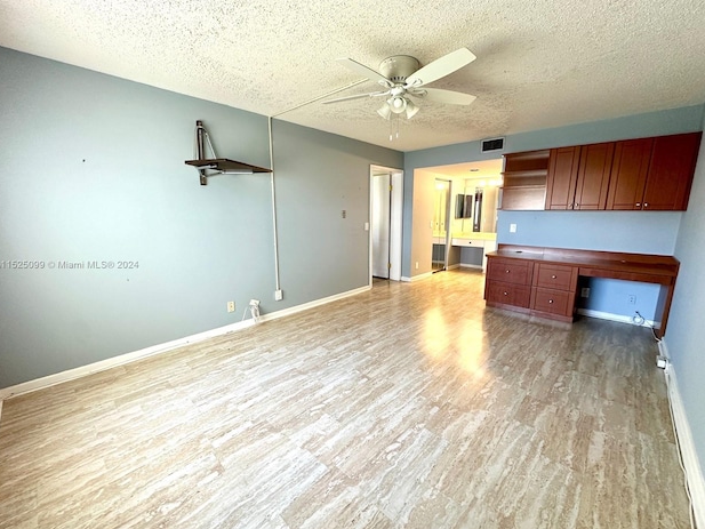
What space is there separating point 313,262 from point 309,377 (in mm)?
2110

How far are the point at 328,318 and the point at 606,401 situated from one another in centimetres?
288

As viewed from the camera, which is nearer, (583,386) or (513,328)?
(583,386)

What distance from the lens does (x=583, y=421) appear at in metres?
1.92

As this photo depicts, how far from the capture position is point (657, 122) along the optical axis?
126 inches

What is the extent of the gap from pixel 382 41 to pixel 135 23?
5.18ft

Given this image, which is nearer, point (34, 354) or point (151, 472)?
point (151, 472)

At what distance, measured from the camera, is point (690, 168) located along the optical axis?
2982 millimetres

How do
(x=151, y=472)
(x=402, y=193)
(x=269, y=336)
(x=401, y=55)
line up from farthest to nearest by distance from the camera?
(x=402, y=193)
(x=269, y=336)
(x=401, y=55)
(x=151, y=472)

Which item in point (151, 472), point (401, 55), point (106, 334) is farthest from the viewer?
point (106, 334)

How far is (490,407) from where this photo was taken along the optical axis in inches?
81.5

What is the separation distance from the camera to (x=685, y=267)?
8.61 ft

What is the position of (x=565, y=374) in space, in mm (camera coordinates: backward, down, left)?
(-2483, 956, -1855)

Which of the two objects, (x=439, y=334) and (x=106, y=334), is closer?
(x=106, y=334)

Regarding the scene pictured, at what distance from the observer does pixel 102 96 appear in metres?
2.47

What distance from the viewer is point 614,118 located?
3.45 meters

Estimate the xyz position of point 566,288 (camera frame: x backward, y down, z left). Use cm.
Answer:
(-357, 30, -268)

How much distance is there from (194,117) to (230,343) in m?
2.38

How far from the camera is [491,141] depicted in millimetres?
4436

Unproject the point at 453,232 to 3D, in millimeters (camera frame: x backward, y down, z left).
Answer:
(-7287, -812, -2558)

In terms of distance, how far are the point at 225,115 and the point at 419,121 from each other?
2.30 m

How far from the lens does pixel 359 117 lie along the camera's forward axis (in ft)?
11.7

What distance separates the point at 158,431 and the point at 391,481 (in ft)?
5.00
